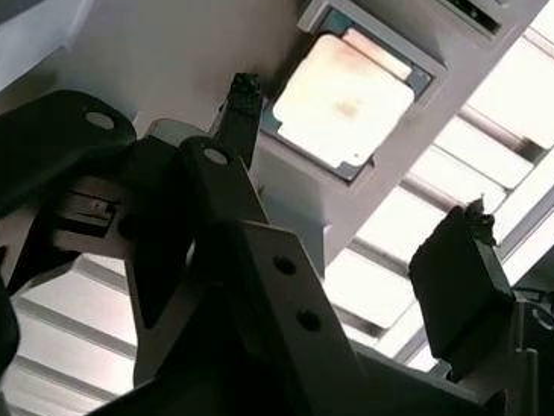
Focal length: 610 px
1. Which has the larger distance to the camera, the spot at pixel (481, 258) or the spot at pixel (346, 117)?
The spot at pixel (346, 117)
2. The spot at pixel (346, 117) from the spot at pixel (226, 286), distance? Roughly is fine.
Approx. 153 mm
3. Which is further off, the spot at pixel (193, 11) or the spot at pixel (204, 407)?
The spot at pixel (193, 11)
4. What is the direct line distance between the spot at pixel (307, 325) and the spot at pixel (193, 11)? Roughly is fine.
Approx. 174 mm
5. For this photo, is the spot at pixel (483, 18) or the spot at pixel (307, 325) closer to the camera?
The spot at pixel (307, 325)
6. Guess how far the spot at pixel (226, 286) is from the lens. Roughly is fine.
Approx. 87 mm
